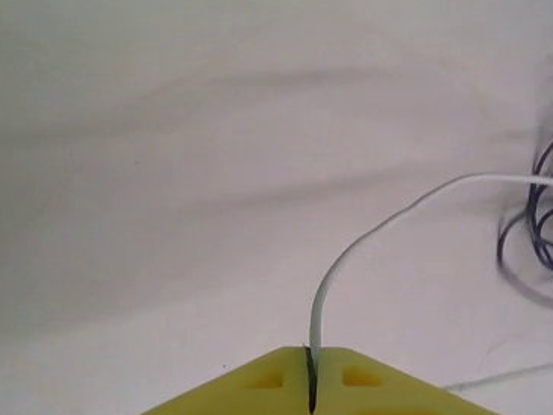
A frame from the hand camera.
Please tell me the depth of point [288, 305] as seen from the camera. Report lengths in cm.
18.4 cm
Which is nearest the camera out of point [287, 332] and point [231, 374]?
Point [231, 374]
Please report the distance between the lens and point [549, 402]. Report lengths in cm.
23.4 cm
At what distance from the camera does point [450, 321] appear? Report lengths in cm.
21.3 cm
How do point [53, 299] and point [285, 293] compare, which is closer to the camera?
Point [53, 299]
